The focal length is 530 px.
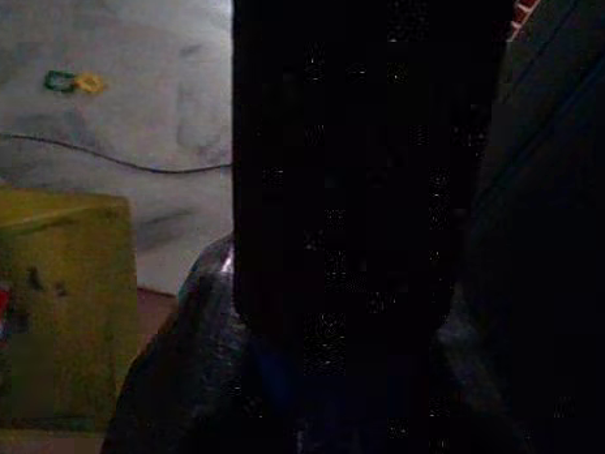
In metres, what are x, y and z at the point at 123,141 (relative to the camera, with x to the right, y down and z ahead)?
(-0.397, -0.189, 1.147)

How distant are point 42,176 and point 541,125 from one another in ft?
2.88

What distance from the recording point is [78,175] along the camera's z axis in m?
1.04

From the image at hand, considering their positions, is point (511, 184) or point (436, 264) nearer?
point (436, 264)

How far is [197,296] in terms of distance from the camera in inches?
2.65

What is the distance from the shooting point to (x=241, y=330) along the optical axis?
0.06 meters

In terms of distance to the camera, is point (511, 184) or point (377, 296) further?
point (511, 184)

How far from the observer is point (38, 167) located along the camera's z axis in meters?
1.02

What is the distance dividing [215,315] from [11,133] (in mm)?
1177

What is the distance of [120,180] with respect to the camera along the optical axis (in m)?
1.07

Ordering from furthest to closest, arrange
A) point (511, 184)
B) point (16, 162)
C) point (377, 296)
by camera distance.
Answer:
point (16, 162)
point (511, 184)
point (377, 296)

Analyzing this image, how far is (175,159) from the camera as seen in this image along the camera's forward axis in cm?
116.3

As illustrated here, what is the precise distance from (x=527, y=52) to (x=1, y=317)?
0.68m

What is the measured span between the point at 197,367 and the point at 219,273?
0.048 ft

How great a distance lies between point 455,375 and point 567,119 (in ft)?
2.27

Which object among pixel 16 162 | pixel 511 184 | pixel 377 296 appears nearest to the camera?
pixel 377 296

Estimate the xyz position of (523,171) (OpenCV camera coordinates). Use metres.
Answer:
(0.293, -0.074, 0.730)

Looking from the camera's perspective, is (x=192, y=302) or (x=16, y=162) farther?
(x=16, y=162)

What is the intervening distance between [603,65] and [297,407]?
679 mm

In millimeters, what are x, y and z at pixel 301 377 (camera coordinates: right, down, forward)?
(0, 17, 60)

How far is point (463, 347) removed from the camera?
0.07 meters

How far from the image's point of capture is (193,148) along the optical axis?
3.958 feet

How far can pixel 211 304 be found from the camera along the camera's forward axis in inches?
2.57
